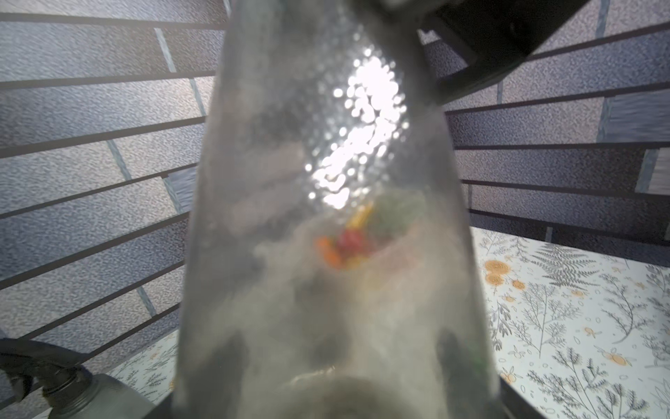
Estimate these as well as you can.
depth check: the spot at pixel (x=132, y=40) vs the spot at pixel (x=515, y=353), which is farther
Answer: spot at pixel (x=132, y=40)
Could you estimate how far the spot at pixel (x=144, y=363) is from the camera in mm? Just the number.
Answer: 435
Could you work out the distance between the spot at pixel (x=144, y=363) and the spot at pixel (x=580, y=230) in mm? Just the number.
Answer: 943
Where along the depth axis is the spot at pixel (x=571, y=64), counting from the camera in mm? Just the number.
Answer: 459
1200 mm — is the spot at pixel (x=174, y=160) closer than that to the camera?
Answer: yes
